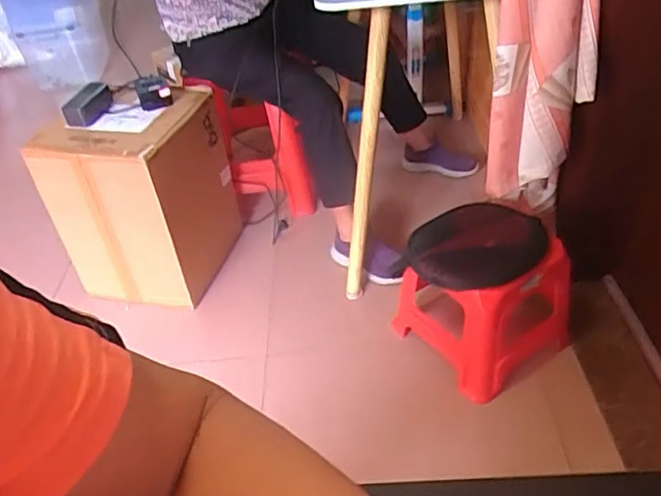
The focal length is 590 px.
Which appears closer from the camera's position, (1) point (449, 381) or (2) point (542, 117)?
(2) point (542, 117)

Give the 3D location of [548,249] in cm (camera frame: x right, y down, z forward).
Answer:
(42.7, 0.4, 114.5)

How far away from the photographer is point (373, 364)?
66.20 inches

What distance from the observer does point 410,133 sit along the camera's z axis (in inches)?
77.29

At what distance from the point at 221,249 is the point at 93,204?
0.41 meters

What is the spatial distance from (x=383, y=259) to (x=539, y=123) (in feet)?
1.99

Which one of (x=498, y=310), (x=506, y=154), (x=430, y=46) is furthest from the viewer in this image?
(x=430, y=46)

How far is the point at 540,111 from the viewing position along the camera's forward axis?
3.785 feet

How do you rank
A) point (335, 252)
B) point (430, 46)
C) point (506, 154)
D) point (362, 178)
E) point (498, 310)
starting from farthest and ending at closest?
1. point (430, 46)
2. point (335, 252)
3. point (362, 178)
4. point (506, 154)
5. point (498, 310)

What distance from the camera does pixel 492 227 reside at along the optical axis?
1266 mm

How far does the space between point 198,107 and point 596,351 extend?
114.8 centimetres

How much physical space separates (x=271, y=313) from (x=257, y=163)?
1.477 feet

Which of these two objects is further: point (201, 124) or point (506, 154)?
point (201, 124)

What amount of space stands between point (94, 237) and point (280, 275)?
518 mm

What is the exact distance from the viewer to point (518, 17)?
111.5 centimetres

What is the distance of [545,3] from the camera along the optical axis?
3.573 feet

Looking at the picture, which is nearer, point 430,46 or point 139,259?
point 139,259

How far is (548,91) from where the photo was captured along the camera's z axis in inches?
44.06

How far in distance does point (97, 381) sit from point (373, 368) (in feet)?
4.81

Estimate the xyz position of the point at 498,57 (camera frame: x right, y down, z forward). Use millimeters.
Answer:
(328, -372, 1145)

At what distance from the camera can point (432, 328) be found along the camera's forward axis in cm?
133.7

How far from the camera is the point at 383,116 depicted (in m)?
2.12

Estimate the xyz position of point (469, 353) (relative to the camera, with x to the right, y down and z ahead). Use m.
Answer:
(0.291, 0.221, 1.229)
